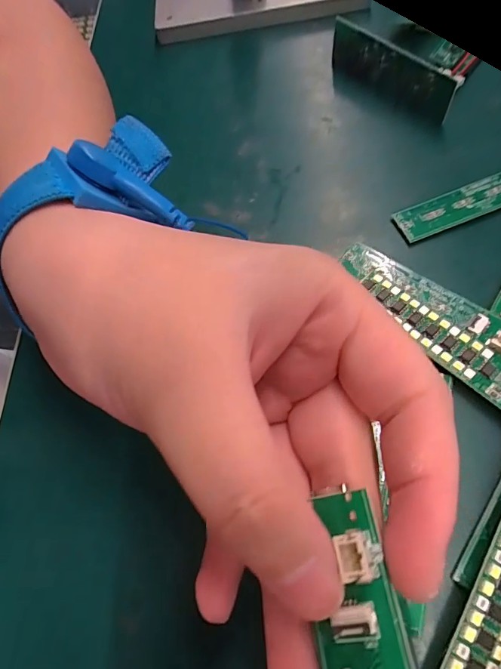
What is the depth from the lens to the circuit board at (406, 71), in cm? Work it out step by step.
Edges: (333, 42), (451, 102)
Actual size across the view ≈ 7.1 cm
Size in pixels = sqrt((451 - 333)^2 + (102 - 42)^2) = 132 px
Focal length ≈ 420 px
Depth = focal length * actual size / size in pixels = 420 * 7.1 / 132 = 22.6 cm
